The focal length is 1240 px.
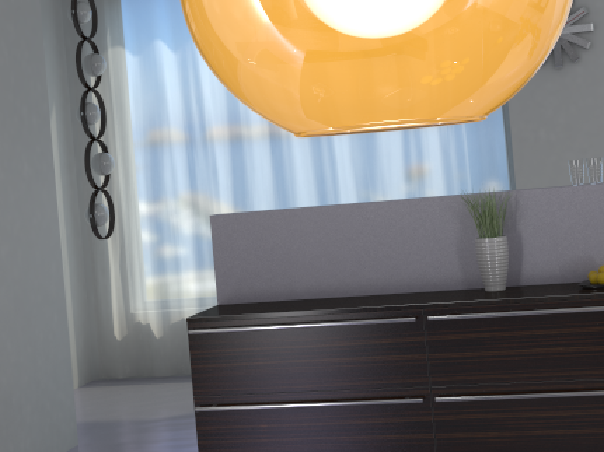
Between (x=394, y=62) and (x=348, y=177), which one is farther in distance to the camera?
(x=348, y=177)

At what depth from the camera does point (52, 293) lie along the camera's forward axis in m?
7.13

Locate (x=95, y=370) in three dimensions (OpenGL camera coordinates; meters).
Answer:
(-1.59, -1.11, -9.67)

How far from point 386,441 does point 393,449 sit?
0.15 feet

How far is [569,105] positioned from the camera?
851 centimetres

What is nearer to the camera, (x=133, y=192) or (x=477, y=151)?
(x=477, y=151)

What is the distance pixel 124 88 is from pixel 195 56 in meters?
0.62

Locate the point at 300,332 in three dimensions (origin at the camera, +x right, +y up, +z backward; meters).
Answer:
(-0.01, -0.48, -5.61)

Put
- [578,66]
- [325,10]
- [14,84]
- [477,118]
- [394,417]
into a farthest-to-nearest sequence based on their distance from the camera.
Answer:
[578,66]
[14,84]
[394,417]
[477,118]
[325,10]

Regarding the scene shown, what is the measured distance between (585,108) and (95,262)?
384cm

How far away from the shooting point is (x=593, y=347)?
209 inches

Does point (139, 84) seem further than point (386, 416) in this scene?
Yes

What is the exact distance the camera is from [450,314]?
5.44 meters

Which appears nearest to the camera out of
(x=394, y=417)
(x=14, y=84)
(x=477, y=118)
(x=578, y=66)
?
(x=477, y=118)

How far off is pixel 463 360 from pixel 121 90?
4.76 meters

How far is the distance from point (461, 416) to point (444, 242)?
2.84 feet

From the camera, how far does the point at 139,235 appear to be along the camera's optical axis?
31.0ft

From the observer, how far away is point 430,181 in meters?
8.88

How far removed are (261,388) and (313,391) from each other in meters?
0.24

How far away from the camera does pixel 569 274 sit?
577 cm

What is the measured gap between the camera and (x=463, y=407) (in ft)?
17.9

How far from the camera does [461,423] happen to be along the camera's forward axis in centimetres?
546

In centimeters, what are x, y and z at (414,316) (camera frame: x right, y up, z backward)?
(49, -40, -548)
